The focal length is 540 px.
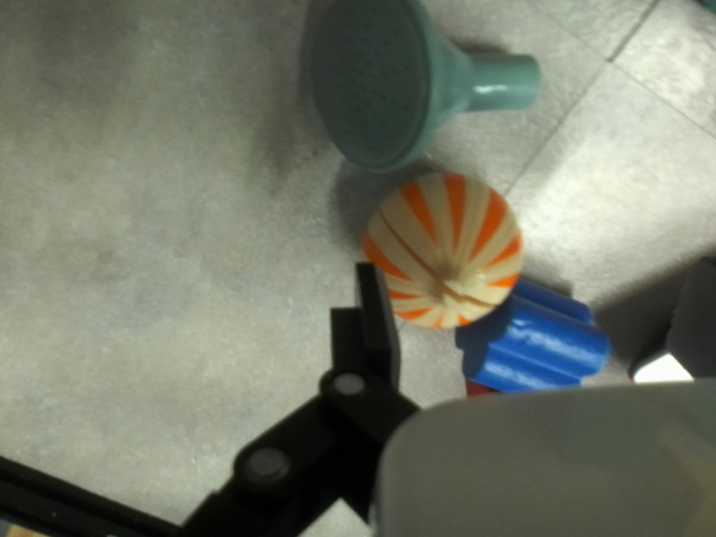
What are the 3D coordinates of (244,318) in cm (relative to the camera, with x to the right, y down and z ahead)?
(-4.7, 2.1, 22.3)

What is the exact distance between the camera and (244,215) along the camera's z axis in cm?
20.1

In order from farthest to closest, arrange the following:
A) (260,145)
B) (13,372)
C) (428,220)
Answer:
(13,372)
(260,145)
(428,220)

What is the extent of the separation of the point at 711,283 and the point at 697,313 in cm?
1.0

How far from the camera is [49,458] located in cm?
26.0

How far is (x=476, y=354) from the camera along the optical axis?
0.649ft

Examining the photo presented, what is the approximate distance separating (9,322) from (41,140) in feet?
0.28

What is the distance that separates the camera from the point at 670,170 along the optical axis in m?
0.20

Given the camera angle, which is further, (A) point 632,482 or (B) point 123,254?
(B) point 123,254

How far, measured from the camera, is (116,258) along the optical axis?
0.21 m

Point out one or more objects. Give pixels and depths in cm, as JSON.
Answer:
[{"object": "table", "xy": [114, 229], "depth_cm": 20.2}, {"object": "orange-striped ball", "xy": [444, 251], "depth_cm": 16.4}]

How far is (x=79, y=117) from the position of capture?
181mm

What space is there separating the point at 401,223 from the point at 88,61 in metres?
0.12

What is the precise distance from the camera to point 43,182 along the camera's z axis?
192 mm

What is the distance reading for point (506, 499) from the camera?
0.07m

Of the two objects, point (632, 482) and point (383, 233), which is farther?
point (383, 233)

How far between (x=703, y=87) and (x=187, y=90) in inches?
6.78

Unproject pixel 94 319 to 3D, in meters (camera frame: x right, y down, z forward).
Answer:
(-0.111, 0.021, 0.221)
